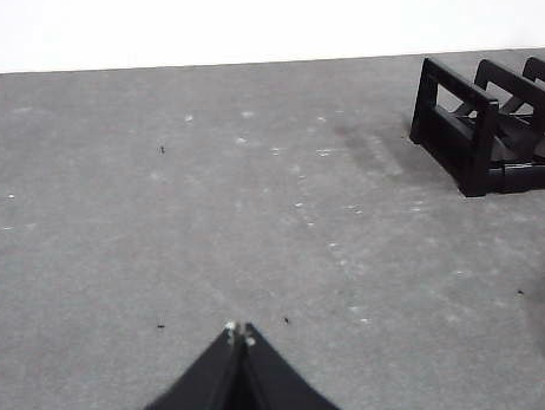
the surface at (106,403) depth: 25 cm
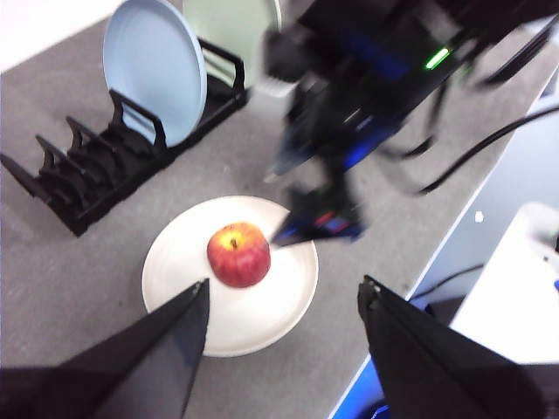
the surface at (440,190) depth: 55 cm
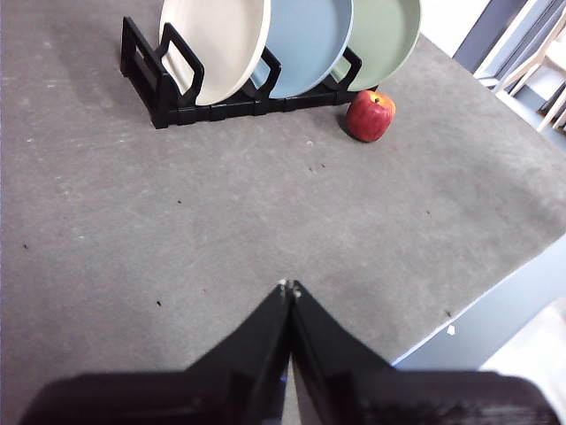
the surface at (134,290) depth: 36 cm
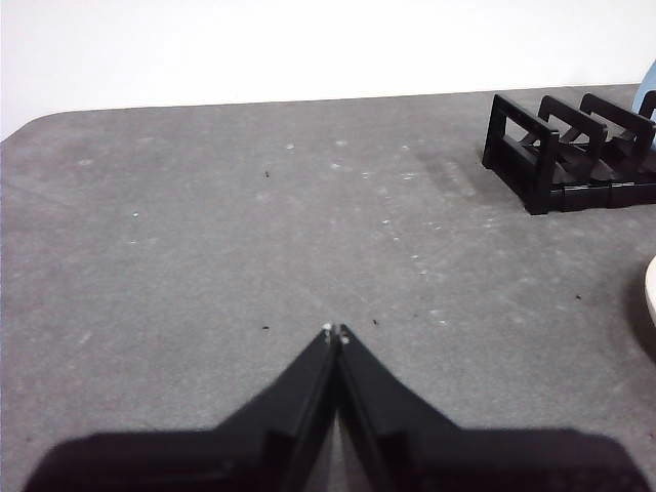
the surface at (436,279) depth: 34 cm
